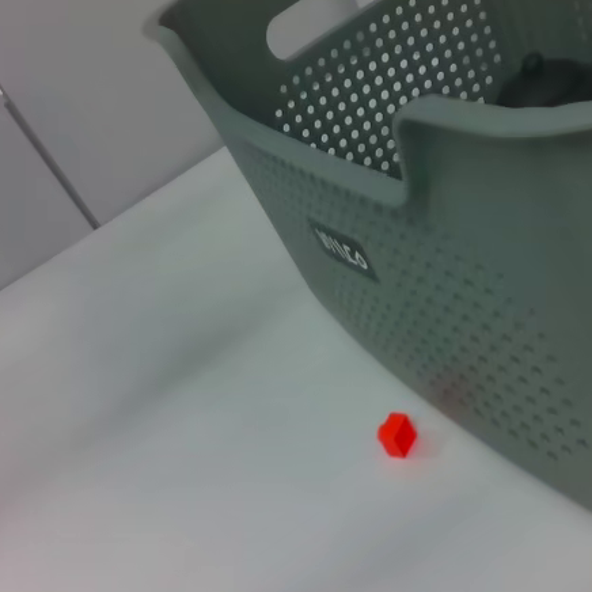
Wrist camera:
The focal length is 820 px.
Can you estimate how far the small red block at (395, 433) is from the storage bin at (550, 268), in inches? Roughly 7.1 in.
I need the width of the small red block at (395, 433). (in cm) 1.8 cm wide.
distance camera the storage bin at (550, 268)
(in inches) That's 8.7 in.
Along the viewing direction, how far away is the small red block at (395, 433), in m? 0.387 m or so.
